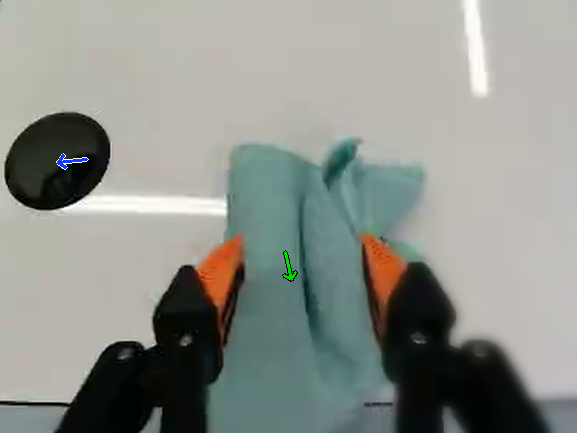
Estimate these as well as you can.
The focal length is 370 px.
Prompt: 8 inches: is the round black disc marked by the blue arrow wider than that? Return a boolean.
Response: false

